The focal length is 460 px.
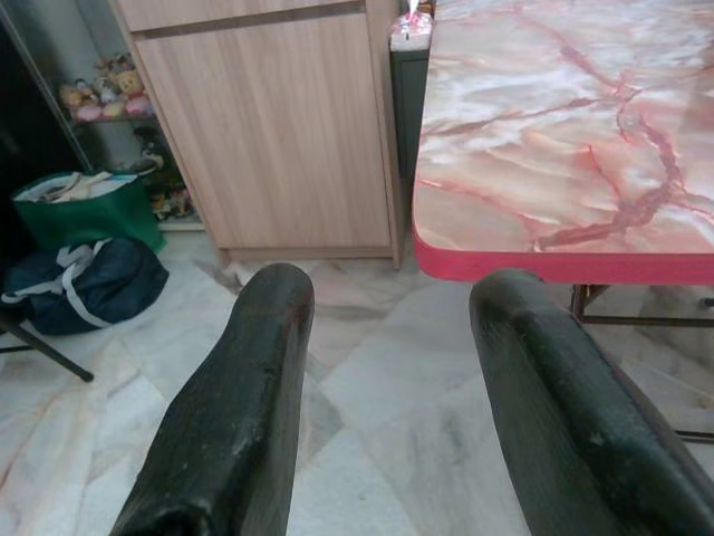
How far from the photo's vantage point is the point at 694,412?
88.5 cm

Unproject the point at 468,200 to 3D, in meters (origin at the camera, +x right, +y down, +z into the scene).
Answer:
(0.058, -0.036, 0.242)

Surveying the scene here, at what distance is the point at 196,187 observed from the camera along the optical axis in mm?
1269

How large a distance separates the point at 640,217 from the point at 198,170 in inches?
46.79

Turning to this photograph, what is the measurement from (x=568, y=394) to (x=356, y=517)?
0.88 m

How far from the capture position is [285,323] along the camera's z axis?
0.08 metres

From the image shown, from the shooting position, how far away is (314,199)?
1239mm

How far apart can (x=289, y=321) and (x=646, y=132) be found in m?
0.30

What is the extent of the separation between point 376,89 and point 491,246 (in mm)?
893

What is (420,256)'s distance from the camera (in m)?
0.22

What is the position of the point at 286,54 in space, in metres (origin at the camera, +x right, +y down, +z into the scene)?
(-0.158, -0.465, 0.990)

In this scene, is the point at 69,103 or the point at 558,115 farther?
the point at 69,103

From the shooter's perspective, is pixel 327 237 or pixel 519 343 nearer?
pixel 519 343

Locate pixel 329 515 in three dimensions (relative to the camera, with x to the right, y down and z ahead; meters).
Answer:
(-0.053, 0.455, 0.831)

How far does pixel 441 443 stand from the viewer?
913mm

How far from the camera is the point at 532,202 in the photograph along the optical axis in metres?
0.23

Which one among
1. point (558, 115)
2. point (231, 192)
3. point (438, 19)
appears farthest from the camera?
point (231, 192)

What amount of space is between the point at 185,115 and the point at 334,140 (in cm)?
37.6

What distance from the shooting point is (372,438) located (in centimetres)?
94.1

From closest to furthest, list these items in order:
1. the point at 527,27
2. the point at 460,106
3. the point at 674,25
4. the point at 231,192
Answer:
the point at 460,106
the point at 674,25
the point at 527,27
the point at 231,192

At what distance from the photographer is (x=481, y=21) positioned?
0.60m

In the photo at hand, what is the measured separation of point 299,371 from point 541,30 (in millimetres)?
576

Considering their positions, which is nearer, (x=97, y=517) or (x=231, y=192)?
(x=97, y=517)
